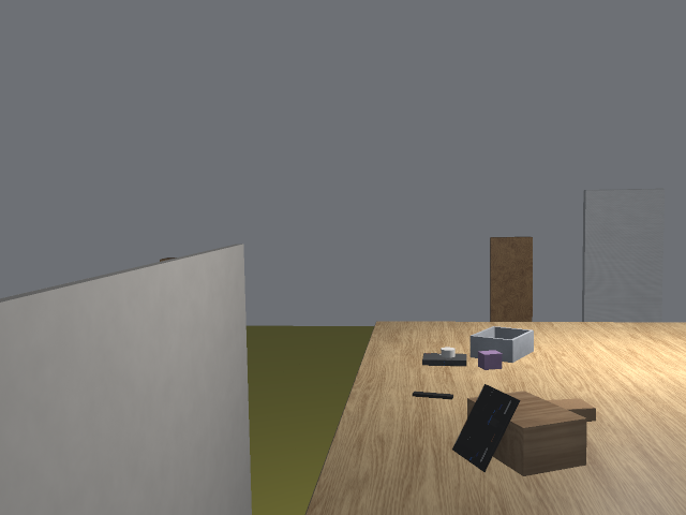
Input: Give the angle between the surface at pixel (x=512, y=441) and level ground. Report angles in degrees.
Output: 90
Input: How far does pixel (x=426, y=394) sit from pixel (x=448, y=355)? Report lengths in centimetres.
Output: 22.5
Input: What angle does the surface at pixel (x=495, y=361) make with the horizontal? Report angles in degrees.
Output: 90
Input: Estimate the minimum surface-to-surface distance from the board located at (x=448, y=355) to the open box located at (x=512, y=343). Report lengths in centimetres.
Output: 2.0
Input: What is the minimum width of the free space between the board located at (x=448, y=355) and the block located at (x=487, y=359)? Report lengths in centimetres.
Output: 2.0
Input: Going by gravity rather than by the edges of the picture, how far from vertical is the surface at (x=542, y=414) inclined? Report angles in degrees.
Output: 90
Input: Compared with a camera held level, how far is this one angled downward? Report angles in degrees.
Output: 5
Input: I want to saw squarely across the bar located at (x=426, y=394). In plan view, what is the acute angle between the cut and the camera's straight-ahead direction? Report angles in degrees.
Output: 19
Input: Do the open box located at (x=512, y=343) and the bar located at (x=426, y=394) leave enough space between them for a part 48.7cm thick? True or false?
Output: false
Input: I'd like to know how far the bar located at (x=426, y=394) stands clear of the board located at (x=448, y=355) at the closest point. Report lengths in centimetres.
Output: 18.9
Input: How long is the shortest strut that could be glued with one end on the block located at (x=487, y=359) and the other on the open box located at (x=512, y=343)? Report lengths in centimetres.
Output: 3.2
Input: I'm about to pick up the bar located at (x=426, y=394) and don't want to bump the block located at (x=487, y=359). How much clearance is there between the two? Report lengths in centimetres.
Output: 18.4
